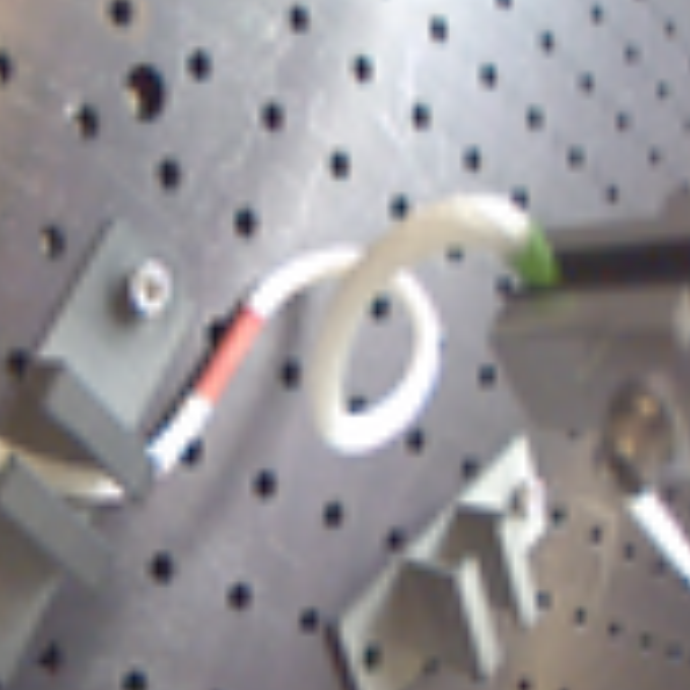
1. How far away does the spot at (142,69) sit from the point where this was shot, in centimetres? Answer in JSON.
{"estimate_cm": 22}
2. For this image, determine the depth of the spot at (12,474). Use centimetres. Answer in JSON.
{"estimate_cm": 17}
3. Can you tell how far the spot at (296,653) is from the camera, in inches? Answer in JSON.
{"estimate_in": 10}
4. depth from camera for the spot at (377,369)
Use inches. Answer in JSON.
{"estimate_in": 10}
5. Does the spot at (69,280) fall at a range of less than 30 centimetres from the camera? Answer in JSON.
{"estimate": true}
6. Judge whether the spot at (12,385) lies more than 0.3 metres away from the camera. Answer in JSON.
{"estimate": false}
